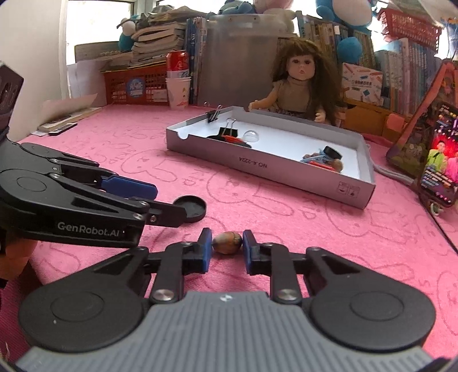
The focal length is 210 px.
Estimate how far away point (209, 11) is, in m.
0.536
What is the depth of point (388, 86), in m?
0.404
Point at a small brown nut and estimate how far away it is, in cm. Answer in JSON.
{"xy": [227, 243], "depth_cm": 15.2}
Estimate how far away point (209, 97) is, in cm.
62.2
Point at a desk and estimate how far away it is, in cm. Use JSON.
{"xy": [286, 225], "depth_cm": 19.6}
